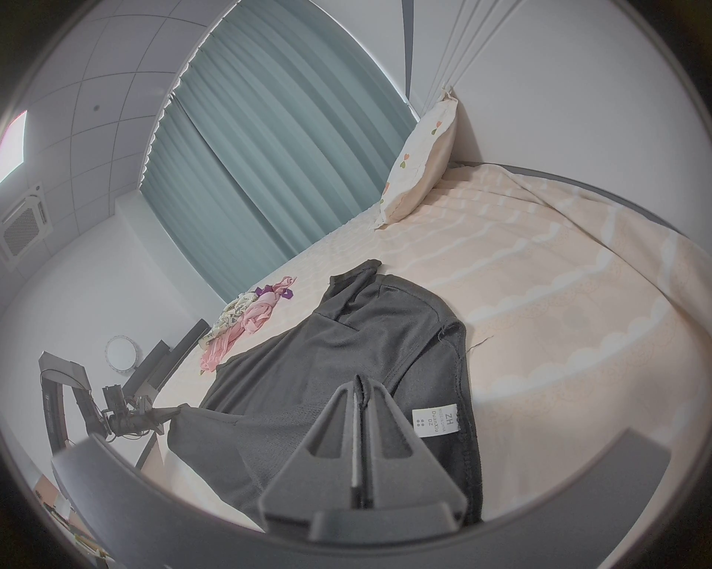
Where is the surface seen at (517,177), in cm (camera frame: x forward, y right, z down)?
(25.3, 29.3, -19.4)

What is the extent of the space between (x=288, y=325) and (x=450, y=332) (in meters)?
0.353

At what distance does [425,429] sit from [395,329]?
0.105 metres

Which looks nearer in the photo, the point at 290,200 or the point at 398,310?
the point at 398,310

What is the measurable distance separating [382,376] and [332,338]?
9.9cm

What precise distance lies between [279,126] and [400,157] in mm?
1345

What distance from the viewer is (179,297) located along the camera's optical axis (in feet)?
6.777

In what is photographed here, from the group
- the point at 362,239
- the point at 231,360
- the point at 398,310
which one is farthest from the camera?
the point at 362,239

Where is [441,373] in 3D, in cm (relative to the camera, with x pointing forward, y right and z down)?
(13.5, 6.7, 7.0)

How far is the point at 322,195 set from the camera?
1.499 meters

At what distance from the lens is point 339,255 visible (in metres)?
0.620

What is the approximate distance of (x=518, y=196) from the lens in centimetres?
24.4

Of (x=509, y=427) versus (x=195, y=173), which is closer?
(x=509, y=427)

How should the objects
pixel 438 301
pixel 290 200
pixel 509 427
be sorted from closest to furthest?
pixel 509 427, pixel 438 301, pixel 290 200

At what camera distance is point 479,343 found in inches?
5.47

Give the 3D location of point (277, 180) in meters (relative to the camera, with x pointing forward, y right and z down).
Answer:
(1.472, -0.679, -0.904)

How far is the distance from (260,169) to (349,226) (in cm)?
116.2

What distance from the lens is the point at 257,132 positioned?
4.071 ft

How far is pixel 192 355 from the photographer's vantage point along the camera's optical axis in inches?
39.84

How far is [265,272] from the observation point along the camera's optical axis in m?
2.077

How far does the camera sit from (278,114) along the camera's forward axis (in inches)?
44.92

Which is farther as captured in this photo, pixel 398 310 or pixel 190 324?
pixel 190 324

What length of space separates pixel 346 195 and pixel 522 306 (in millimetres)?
1549
